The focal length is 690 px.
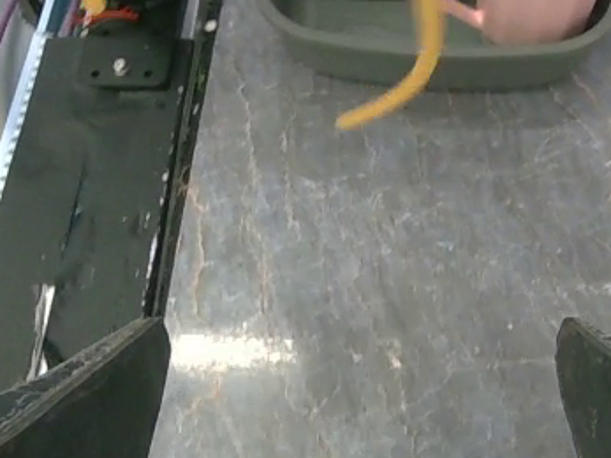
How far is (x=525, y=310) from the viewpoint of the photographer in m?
0.419

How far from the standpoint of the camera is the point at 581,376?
0.427ft

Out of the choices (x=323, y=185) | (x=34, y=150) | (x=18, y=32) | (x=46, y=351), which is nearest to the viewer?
(x=46, y=351)

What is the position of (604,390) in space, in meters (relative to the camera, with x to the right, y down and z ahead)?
(0.053, 0.029, 0.117)

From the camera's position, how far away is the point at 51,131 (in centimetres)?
51.8

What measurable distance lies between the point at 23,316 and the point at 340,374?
8.12 inches

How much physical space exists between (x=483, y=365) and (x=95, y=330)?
0.243 metres

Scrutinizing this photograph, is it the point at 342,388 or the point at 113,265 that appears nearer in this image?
the point at 342,388

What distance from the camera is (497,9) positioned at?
446 mm

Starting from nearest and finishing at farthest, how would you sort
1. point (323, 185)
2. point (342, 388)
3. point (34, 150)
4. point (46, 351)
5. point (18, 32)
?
point (342, 388), point (46, 351), point (323, 185), point (34, 150), point (18, 32)

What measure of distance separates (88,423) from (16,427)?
0.78 inches

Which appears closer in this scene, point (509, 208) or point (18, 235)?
point (509, 208)

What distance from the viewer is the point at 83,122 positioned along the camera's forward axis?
520 mm

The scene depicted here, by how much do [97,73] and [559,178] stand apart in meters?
0.345

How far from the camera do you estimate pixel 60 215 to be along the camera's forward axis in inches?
19.12

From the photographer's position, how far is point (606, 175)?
455 mm

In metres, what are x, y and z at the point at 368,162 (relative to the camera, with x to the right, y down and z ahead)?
(0.045, -0.046, 0.481)

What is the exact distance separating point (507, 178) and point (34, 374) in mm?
330

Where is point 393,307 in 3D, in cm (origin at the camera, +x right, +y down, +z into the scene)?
(5.6, 4.9, 43.1)

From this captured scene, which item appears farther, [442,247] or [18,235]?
[18,235]

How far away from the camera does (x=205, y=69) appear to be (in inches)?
21.11

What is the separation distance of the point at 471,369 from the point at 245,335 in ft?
0.462

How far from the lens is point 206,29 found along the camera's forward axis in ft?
1.822
